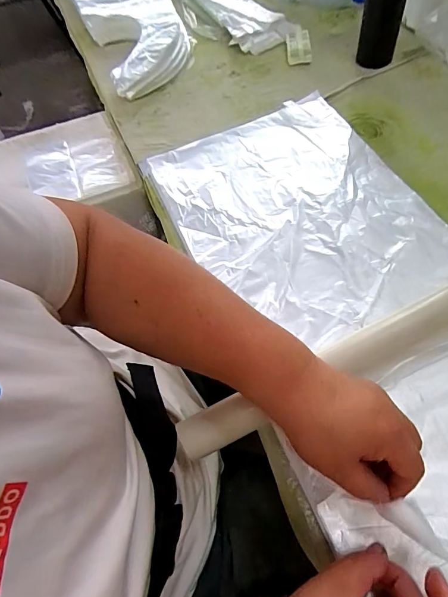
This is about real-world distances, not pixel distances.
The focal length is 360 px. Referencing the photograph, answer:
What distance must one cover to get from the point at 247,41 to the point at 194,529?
2.716 feet

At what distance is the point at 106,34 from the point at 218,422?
2.926ft

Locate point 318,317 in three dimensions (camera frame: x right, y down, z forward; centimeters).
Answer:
(10.9, 2.4, 40.4)

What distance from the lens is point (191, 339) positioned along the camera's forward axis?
279 mm

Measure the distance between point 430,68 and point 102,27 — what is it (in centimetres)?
68.1

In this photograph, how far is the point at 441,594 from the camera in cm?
21.0

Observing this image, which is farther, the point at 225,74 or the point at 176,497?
the point at 225,74

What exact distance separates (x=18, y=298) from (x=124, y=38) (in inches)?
32.06

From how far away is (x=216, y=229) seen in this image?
1.635ft

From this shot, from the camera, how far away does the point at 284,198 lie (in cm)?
50.8

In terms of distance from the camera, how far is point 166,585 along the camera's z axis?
0.297 m

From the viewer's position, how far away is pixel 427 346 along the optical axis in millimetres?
352

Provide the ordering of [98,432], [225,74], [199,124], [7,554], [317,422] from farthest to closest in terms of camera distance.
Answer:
[225,74], [199,124], [317,422], [98,432], [7,554]

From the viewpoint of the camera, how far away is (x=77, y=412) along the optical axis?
8.53 inches

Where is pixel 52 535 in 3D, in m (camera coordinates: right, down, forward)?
(-0.090, 0.126, 0.189)

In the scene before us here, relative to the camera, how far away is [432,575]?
8.74 inches

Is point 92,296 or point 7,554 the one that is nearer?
point 7,554

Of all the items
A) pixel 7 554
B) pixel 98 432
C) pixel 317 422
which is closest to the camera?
pixel 7 554

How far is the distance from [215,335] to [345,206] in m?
0.307

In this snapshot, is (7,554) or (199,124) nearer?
(7,554)

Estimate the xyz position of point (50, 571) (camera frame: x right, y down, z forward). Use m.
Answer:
(-0.088, 0.141, 0.181)

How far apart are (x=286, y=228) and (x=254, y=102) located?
310 mm

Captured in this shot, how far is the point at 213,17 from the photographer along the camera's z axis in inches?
33.17
